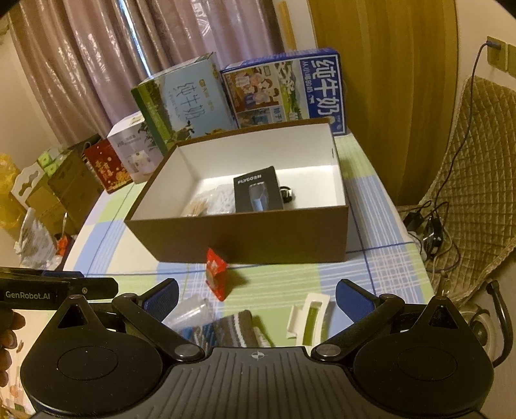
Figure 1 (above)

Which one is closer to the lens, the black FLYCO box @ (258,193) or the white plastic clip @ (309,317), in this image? Pretty sure it's the white plastic clip.
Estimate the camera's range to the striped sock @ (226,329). 295 mm or so.
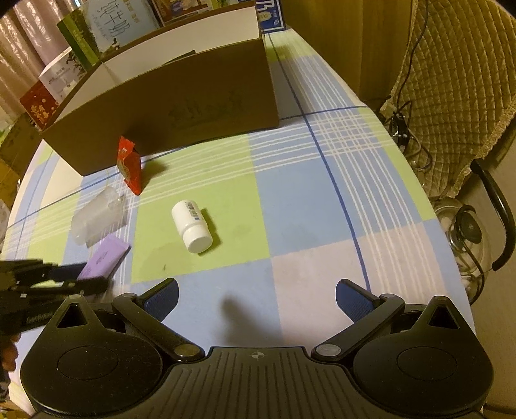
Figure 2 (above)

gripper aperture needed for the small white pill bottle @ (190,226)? I'd estimate 27 mm.
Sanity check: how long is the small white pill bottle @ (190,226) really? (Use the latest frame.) 53 mm, roughly.
